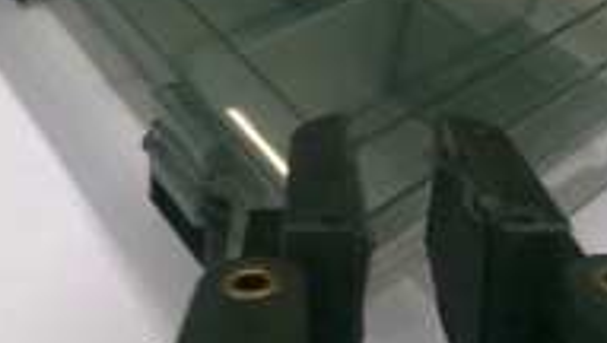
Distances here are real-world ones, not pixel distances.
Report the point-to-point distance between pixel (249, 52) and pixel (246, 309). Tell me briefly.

Close to 9.0 cm.

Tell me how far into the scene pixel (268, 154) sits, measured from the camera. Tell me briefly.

10.9 cm, roughly.

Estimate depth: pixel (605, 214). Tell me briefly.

17.9 cm, roughly.

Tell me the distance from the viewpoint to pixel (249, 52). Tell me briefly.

14.8 cm or so.

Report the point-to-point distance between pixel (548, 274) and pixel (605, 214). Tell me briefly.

About 11.6 cm, straight-line.

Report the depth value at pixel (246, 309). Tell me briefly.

Roughly 6.7 cm.

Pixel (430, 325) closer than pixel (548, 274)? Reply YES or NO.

NO.

